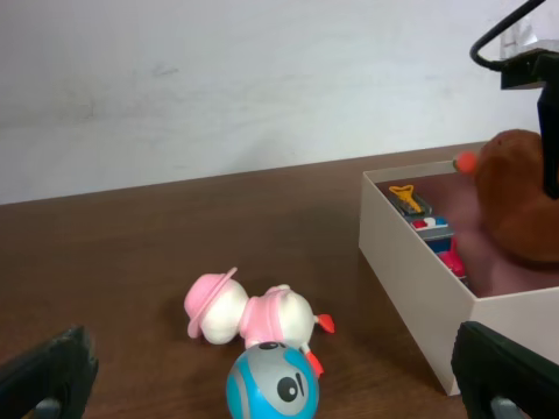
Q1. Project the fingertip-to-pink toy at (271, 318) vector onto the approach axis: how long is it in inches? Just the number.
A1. 5.8

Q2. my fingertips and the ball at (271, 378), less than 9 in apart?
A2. Yes

